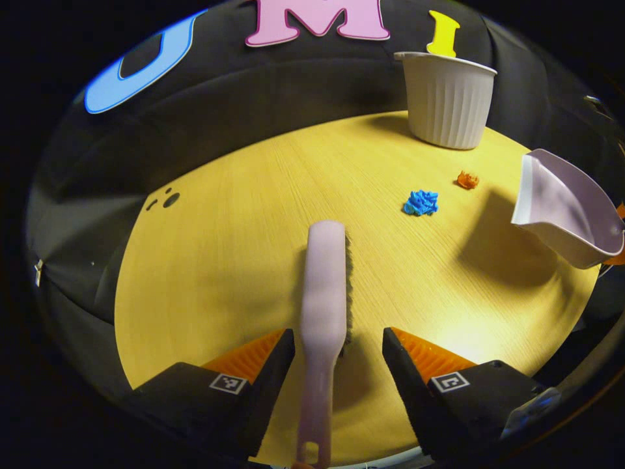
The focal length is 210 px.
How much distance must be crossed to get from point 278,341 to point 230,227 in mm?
225

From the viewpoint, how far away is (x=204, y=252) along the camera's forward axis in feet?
0.914

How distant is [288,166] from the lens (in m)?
0.372

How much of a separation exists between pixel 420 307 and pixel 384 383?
0.092 m

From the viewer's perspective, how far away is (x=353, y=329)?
0.175 meters

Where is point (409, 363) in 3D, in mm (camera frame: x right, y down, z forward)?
(50, 78, 82)

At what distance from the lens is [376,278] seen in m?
0.204

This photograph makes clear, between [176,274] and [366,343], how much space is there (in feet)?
0.916

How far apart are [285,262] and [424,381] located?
19.7 cm

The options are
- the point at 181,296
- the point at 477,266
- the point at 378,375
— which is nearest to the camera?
the point at 378,375

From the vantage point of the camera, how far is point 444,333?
14.8 centimetres

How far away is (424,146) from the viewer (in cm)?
35.0

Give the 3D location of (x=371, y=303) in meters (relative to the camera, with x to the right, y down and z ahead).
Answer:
(0.056, 0.077, 0.187)

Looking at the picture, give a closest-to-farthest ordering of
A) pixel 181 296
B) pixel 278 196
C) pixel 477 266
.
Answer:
pixel 477 266
pixel 181 296
pixel 278 196

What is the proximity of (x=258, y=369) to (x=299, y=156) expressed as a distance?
40.0 centimetres

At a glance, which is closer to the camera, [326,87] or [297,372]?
[297,372]

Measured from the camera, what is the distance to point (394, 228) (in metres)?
0.239

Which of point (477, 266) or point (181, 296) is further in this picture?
point (181, 296)

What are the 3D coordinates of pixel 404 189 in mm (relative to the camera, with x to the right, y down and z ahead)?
(134, -77, 279)

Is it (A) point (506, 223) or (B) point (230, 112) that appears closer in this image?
(A) point (506, 223)

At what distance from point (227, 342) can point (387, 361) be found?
16.7cm

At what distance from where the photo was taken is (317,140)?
0.425 m

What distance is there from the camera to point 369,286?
0.656 feet
